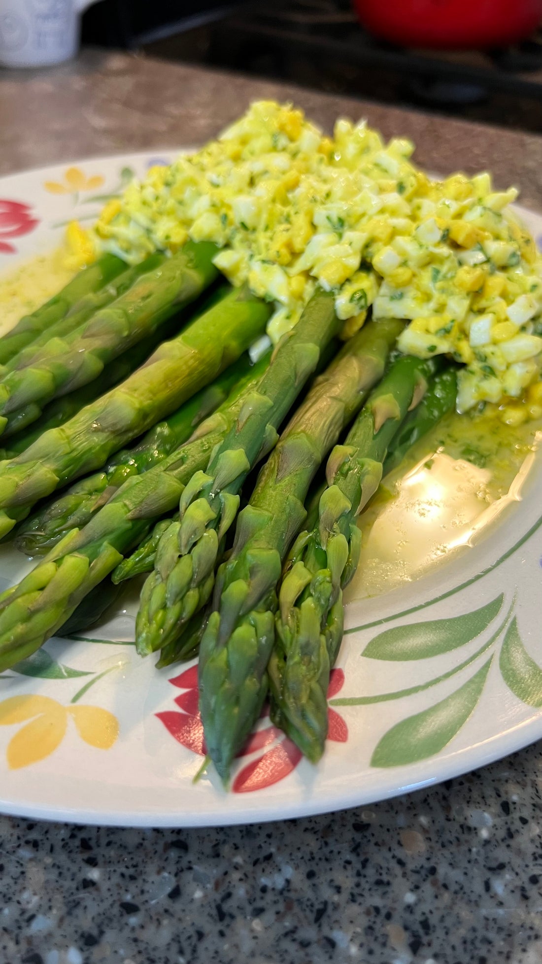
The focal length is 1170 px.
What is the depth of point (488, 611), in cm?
33.0
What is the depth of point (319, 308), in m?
0.41
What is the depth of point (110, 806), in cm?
27.6
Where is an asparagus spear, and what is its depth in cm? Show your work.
Pixel: (268, 547)
Edge pixels: (210, 755), (376, 323)
Apparent size = sqrt((376 - 210)^2 + (755 - 323)^2) = 463 px
Physical size: about 12.5 cm
Depth = focal length * physical size / apparent size = 1170 * 12.5 / 463 = 31.6 cm
